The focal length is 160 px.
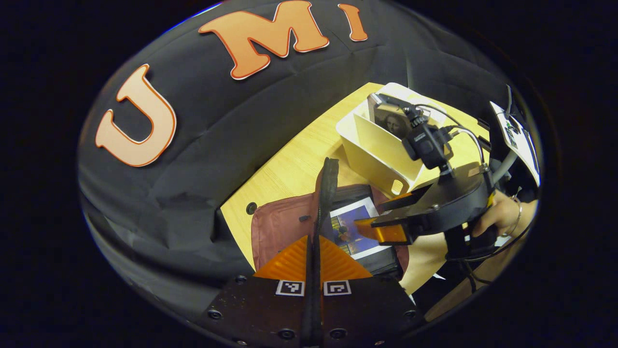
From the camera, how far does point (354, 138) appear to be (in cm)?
44.2

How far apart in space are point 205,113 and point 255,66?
0.638ft

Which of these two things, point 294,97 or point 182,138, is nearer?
point 182,138

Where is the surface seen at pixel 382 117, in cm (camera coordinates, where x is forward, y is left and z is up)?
(35.3, -20.0, 18.4)

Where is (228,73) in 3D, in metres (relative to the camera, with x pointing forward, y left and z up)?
(0.264, 0.202, 0.298)

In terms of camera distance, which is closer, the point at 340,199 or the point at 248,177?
the point at 340,199

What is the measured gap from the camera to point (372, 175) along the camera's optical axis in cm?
40.4

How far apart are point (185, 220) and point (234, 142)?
38.5 centimetres

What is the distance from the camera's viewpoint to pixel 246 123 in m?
0.431

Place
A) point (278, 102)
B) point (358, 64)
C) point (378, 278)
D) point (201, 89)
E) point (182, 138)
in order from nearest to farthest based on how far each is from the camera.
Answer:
point (378, 278)
point (201, 89)
point (182, 138)
point (278, 102)
point (358, 64)

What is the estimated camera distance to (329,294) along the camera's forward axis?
0.187 feet

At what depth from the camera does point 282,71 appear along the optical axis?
365 millimetres

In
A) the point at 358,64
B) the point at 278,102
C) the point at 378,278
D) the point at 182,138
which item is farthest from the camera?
the point at 358,64

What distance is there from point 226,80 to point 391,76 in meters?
1.097

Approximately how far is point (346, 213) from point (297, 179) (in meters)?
0.257

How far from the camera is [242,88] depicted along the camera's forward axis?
33.0cm

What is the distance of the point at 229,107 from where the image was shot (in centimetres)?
34.6

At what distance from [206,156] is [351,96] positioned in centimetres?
75.3

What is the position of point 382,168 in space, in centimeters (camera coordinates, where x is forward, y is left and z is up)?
(32.9, -17.2, 2.3)

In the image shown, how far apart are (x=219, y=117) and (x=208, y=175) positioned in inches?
8.95

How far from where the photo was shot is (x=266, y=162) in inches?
25.02

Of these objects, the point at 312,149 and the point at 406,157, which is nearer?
the point at 406,157

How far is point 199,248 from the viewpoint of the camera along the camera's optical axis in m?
0.407
